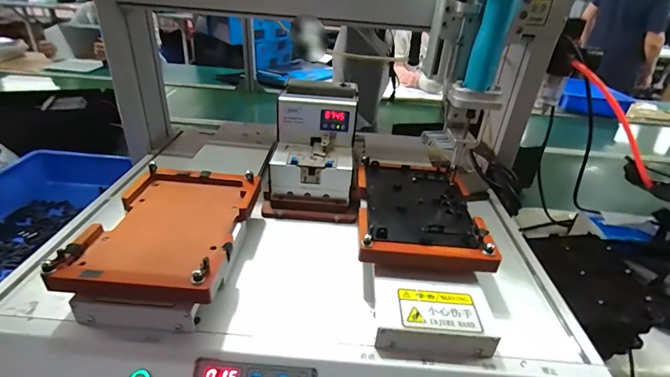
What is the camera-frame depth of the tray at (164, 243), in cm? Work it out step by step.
Opposite edges: (43, 262), (226, 275)
Actual size across the view ~ 22.2 cm
Size in the image = sqrt((226 - 43)**2 + (275 - 262)**2) = 183 px
Focal length ~ 360 px
Depth = focal length * actual size / size in the image = 360 * 22.2 / 183 = 43.7 cm
